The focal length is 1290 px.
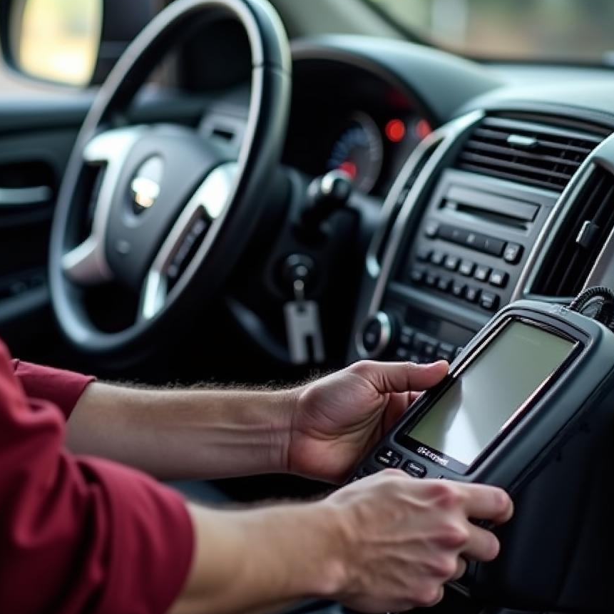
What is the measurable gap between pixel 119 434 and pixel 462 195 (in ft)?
2.14

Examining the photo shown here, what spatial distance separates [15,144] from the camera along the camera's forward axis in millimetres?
2570

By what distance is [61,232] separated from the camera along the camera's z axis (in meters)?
2.15

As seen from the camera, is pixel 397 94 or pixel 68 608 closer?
pixel 68 608

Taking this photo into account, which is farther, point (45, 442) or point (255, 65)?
point (255, 65)

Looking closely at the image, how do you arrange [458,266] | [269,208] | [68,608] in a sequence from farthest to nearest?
[269,208] → [458,266] → [68,608]

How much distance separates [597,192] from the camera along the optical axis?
1493 millimetres

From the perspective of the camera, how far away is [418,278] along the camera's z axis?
1749 mm

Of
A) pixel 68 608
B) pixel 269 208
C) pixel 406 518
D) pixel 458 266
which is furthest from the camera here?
pixel 269 208

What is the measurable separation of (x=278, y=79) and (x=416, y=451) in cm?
76

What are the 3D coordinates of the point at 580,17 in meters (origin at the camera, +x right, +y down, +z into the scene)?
(2.07, -2.19, 9.75)

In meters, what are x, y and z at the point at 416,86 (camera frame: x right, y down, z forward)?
(0.17, -0.34, 1.96)

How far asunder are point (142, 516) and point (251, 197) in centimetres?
91

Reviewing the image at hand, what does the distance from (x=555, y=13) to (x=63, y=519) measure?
30.9ft

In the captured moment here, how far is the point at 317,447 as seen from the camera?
1301 mm

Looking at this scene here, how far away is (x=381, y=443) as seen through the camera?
123 centimetres

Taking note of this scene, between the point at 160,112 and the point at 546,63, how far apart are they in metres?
0.76

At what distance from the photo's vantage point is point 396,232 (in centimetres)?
181

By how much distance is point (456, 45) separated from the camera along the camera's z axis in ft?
8.27

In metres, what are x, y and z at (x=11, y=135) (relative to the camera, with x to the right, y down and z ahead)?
(-0.59, -0.34, 2.57)

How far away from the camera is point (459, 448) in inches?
45.6

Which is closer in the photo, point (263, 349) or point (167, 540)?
point (167, 540)

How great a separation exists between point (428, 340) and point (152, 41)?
2.50ft
